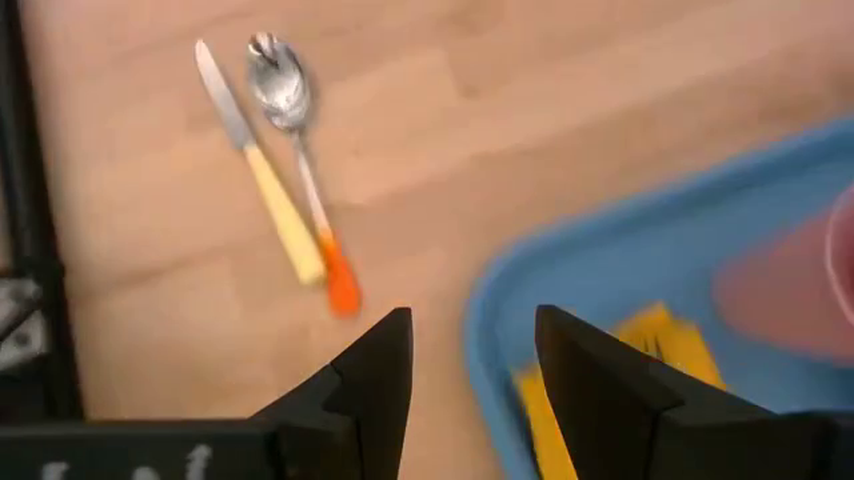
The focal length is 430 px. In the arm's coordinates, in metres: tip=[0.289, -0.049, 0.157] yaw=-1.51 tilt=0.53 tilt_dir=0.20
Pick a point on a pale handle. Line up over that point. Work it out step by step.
Pale handle: pixel (298, 240)
Going straight down, the gripper lands at: (470, 319)
Gap right in the picture ≈ -0.113 m
Gap up in the picture ≈ 0.052 m
Picture right, in the arm's axes = (cos(yaw), sin(yaw)) = (cos(-1.51), sin(-1.51)) = (0.061, -0.998)
Picture up, in the arm's axes = (-sin(yaw), cos(yaw)) = (0.998, 0.061)
Move = gap right × picture right + gap up × picture up = -0.113 × (0.061, -0.998) + 0.052 × (0.998, 0.061) = (0.045, 0.116) m
New position = tip + move = (0.289, -0.049) + (0.045, 0.116) = (0.334, 0.067) m
Distance to move = √(0.045² + 0.116²) = 0.124 m
Lined up to begin with (within 0.02 m)? 0.124 ≥ 0.02, so no
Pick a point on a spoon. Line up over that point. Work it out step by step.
Spoon: pixel (276, 74)
Going straight down, the gripper lands at: (470, 319)
Gap right in the picture ≈ -0.131 m
Gap up in the picture ≈ 0.170 m
Picture right, in the arm's axes = (cos(yaw), sin(yaw)) = (cos(-1.51), sin(-1.51)) = (0.061, -0.998)
Picture up, in the arm's axes = (-sin(yaw), cos(yaw)) = (0.998, 0.061)
Move = gap right × picture right + gap up × picture up = -0.131 × (0.061, -0.998) + 0.170 × (0.998, 0.061) = (0.162, 0.141) m
New position = tip + move = (0.289, -0.049) + (0.162, 0.141) = (0.451, 0.092) m
Distance to move = √(0.162² + 0.141²) = 0.215 m
Lined up to begin with (within 0.02 m)? 0.215 ≥ 0.02, so no
